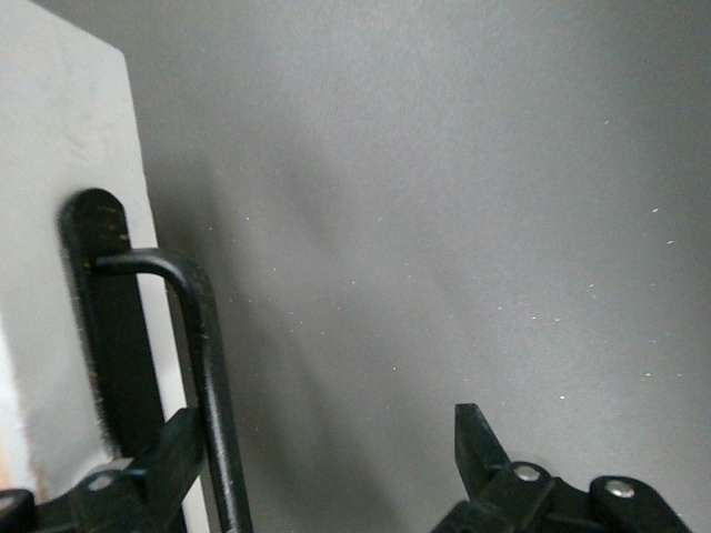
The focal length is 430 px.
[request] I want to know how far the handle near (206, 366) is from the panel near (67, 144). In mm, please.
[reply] 86 millimetres.
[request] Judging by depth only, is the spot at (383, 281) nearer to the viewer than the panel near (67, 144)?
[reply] No.
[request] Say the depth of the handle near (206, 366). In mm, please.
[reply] 140 millimetres.
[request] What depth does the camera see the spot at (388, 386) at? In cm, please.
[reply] 30.3 centimetres.
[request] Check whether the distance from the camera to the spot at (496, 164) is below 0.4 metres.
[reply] Yes.
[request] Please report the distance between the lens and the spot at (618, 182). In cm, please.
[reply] 26.6 centimetres.
